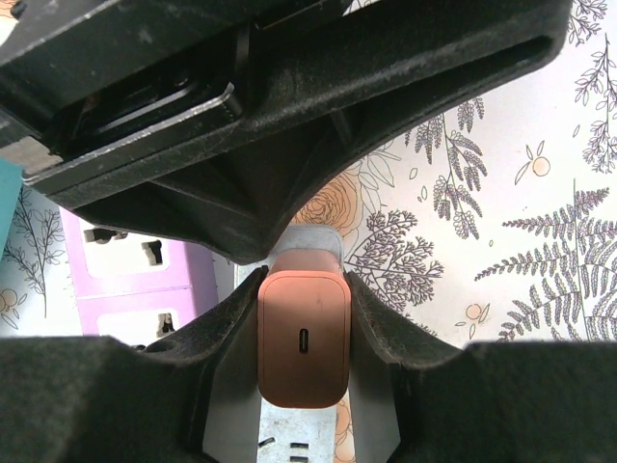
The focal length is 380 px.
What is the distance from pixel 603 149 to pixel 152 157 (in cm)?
19.2

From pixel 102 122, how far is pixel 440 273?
15.3 cm

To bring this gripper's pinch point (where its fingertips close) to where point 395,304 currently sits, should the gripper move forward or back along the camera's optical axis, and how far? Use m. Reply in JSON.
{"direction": "forward", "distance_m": 0.032}

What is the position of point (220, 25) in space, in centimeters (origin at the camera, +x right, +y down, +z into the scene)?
(-1.3, -3.0, 5.6)

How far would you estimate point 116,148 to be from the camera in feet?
0.22

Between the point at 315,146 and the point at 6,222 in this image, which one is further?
the point at 6,222

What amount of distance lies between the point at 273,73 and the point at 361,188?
112mm

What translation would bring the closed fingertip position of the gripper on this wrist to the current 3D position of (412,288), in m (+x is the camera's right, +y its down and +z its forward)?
(0.050, 0.009, 0.031)

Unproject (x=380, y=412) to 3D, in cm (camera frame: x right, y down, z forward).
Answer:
(1.4, 3.5, 7.3)

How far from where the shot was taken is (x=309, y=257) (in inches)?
5.16

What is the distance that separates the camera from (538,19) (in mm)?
53

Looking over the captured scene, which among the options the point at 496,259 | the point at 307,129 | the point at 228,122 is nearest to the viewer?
the point at 228,122

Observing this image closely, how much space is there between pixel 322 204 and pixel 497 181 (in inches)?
3.20

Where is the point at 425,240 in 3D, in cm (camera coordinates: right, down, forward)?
(5.4, 0.5, 17.7)

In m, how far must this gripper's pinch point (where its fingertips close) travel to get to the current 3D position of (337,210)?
0.04

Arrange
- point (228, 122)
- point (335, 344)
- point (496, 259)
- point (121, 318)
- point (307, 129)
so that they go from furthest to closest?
point (496, 259), point (121, 318), point (335, 344), point (307, 129), point (228, 122)

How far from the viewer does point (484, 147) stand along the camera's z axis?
0.17 metres

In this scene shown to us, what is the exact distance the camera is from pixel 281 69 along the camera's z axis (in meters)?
0.07

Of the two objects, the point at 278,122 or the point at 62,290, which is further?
the point at 62,290

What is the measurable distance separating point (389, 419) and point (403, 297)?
0.12 meters

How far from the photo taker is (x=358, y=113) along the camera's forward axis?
0.248ft

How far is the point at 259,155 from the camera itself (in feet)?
0.31

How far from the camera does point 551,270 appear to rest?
177mm

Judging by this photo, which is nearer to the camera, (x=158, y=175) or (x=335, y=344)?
(x=158, y=175)

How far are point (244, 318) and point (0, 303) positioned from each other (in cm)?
16.5

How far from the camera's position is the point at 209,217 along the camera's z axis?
11.6 cm

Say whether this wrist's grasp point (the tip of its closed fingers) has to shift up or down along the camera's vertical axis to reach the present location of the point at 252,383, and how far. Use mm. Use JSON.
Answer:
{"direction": "down", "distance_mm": 23}
